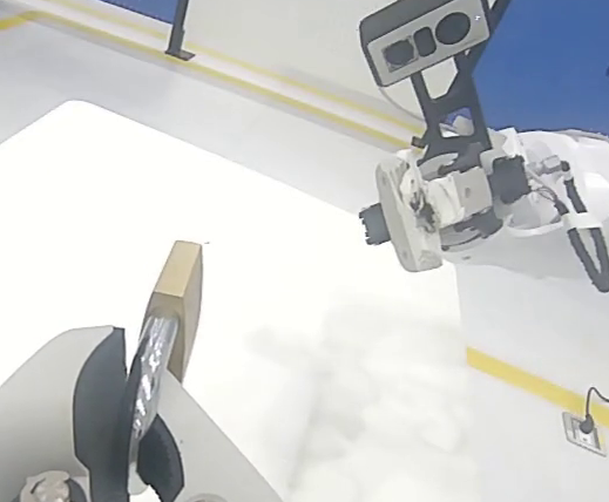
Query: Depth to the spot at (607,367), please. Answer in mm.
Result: 2127
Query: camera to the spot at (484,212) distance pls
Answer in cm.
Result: 33.4
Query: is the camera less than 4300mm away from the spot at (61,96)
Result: yep
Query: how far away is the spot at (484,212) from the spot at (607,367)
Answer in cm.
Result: 205.4
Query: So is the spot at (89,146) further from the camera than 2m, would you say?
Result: nope
